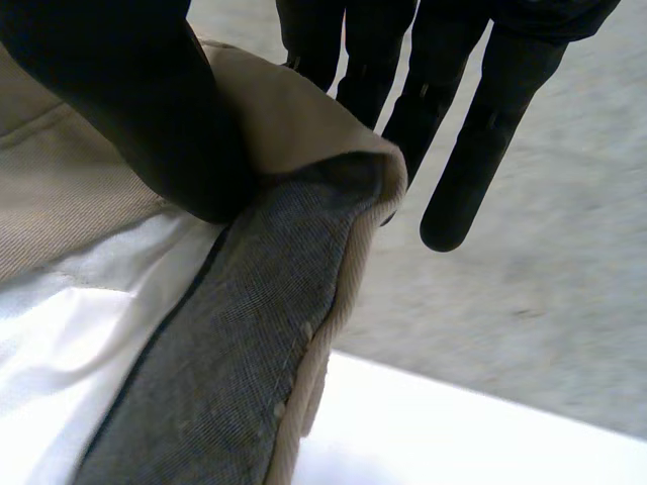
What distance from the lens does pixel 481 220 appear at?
47.1 cm

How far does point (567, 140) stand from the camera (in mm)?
450

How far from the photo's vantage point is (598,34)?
1.446ft

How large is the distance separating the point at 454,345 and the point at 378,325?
9.4cm

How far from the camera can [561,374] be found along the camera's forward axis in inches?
18.13

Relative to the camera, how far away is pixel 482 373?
18.79 inches

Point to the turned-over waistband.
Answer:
(254,334)

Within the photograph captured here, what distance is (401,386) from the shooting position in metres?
0.440

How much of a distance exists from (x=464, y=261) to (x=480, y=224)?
0.047 meters

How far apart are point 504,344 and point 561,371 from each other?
6.9cm

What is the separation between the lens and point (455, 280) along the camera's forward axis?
47.9 centimetres

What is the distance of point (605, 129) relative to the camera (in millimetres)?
443

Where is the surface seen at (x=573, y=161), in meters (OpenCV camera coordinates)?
(0.289, -0.089, 0.450)

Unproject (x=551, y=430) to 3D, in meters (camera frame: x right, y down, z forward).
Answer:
(0.250, 0.208, 0.427)

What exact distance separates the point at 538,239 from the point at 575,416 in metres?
0.211
